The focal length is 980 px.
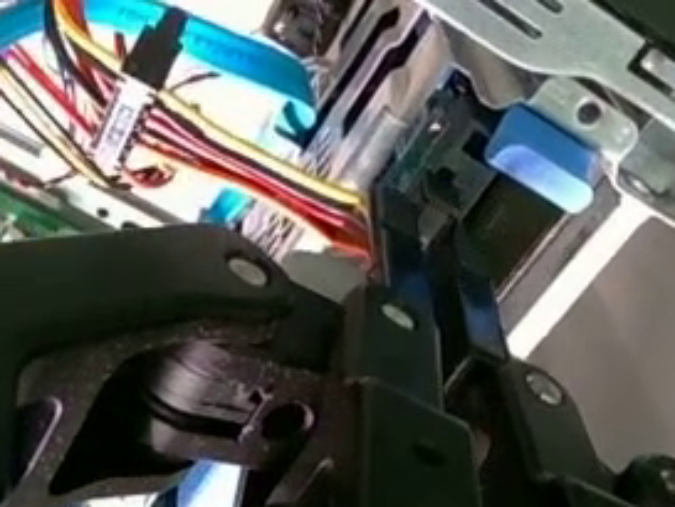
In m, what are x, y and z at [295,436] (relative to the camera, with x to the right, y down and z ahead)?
(-0.005, 0.022, 0.114)

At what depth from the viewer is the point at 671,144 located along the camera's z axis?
0.153 meters

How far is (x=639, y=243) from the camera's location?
267 mm

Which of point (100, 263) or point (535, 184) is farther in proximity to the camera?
point (535, 184)

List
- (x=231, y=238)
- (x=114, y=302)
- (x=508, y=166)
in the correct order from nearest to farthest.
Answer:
(x=114, y=302)
(x=231, y=238)
(x=508, y=166)

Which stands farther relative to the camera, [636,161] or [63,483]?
[636,161]

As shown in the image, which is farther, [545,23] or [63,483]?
[545,23]

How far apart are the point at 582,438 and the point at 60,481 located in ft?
0.201

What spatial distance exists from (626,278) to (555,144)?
0.131 metres

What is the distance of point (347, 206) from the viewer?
6.10 inches

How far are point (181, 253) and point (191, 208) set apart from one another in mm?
207

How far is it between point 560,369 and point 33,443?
0.205m

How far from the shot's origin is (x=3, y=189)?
0.305 m

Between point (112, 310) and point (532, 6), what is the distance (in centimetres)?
6.7

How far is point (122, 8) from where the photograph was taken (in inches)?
6.83

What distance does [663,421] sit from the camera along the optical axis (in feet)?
0.704

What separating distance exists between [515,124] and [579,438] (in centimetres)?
4.9

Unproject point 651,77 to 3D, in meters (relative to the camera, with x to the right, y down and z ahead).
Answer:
(0.041, -0.023, 0.131)

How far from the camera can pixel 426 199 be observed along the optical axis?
15.5 centimetres

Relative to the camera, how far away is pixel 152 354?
10.3 cm

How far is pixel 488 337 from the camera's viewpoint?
0.429ft

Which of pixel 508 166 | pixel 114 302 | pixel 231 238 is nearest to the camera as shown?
pixel 114 302

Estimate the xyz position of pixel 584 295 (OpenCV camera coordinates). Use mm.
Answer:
(72, 13, 282)
